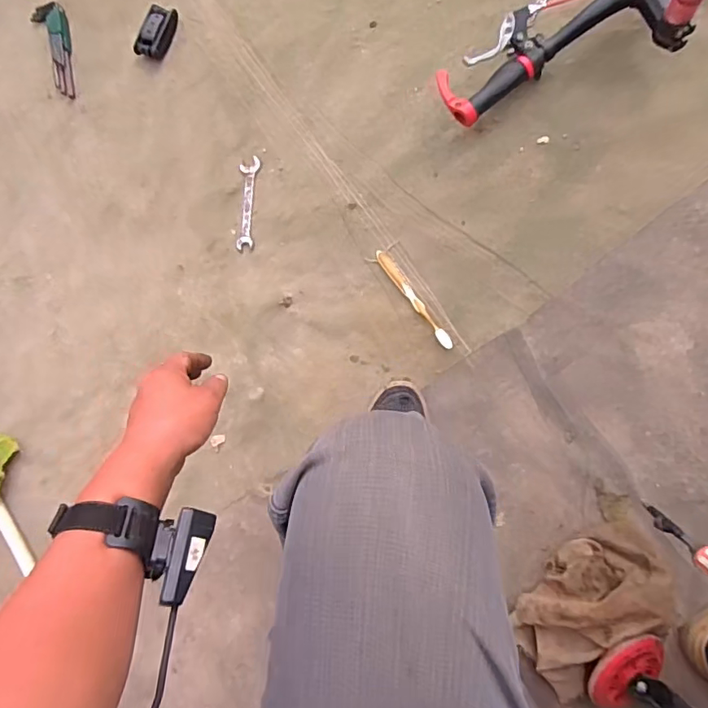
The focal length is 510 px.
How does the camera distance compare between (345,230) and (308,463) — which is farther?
(345,230)

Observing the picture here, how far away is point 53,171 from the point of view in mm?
851

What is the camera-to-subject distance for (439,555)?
0.845 ft

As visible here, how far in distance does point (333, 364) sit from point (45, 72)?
69.4 centimetres

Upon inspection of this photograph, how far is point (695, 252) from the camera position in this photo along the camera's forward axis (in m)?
0.693

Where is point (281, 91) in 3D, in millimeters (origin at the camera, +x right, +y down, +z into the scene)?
(-113, -413, 800)

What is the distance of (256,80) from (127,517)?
0.705 meters

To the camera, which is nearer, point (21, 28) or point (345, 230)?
point (345, 230)

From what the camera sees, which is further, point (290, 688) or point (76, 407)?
point (76, 407)

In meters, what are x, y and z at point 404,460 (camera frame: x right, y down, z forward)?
(0.027, 0.057, 0.274)

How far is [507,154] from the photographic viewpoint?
74.5 centimetres

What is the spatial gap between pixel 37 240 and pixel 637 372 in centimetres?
95.4

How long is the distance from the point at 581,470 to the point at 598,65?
1.882ft

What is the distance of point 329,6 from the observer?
2.603 feet

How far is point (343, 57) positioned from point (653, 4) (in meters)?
0.424

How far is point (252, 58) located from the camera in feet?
2.640

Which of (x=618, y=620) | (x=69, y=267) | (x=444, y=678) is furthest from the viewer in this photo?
(x=69, y=267)

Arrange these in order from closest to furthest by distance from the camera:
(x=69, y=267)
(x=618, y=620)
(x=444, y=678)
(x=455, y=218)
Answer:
(x=444, y=678), (x=618, y=620), (x=455, y=218), (x=69, y=267)

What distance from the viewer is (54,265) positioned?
85.0cm

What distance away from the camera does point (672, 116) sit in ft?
2.340

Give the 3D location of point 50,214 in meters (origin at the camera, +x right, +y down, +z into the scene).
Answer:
(-0.507, -0.234, 0.851)

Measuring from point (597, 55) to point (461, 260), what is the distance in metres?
0.348

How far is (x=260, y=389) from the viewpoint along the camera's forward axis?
2.529ft
